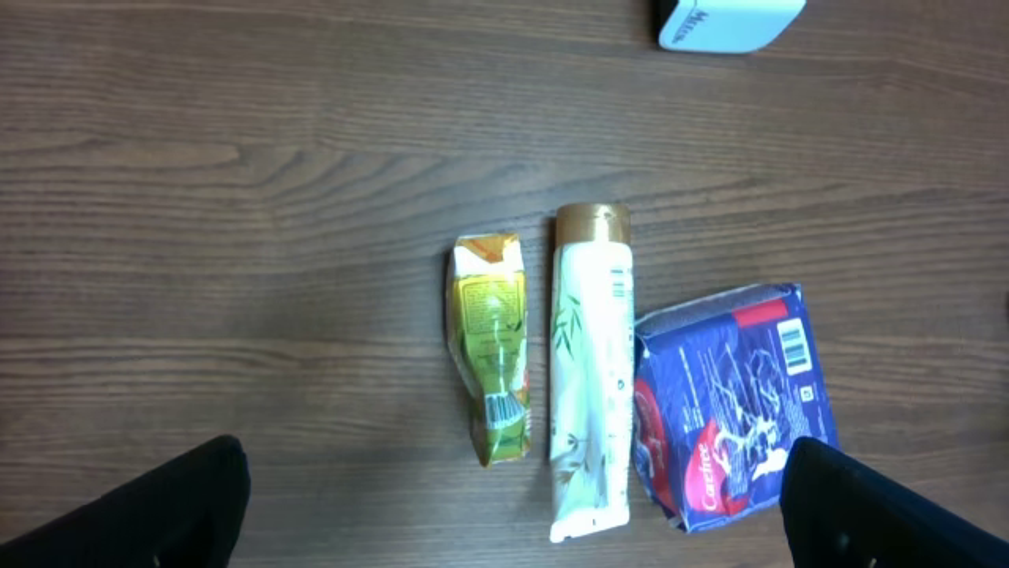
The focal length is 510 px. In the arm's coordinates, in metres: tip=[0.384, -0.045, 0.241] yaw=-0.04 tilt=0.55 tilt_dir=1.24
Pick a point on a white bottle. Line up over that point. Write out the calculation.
White bottle: pixel (593, 276)
Going straight down, the gripper lands at: (438, 362)
Gap right in the picture ≈ 0.090 m
Gap up in the picture ≈ 0.054 m
Picture right, in the arm's axes = (cos(yaw), sin(yaw)) = (cos(-0.04), sin(-0.04)) = (0.999, -0.040)
Picture up, in the arm's axes = (-sin(yaw), cos(yaw)) = (0.040, 0.999)
Move = gap right × picture right + gap up × picture up = 0.090 × (0.999, -0.040) + 0.054 × (0.040, 0.999) = (0.092, 0.050) m
Goal = tip + move = (0.384, -0.045) + (0.092, 0.050) = (0.476, 0.005) m
Length of the move = √(0.092² + 0.050²) = 0.105 m
Already lined up (within 0.02 m)? 0.105 ≥ 0.02, so no
